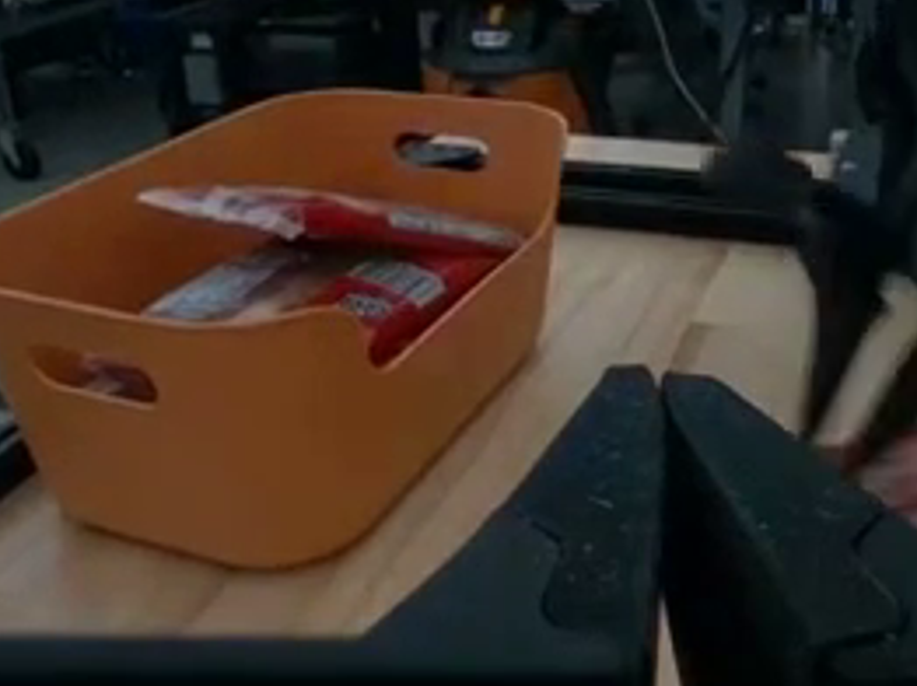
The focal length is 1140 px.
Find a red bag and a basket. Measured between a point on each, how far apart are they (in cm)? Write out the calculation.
Red bag: pixel (299, 215), depth ~ 50.8 cm
Basket: pixel (246, 467), depth ~ 42.6 cm
Difference across the image ~ 9.6 cm
Depth difference = 50.8 - 42.6 = 8.2 cm
Total distance = sqrt(difference across the image**2 + depth difference**2) = sqrt(9.6**2 + 8.2**2) = 12.6 cm
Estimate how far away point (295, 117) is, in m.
0.647
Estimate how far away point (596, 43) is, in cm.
348.4
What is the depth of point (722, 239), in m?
0.773
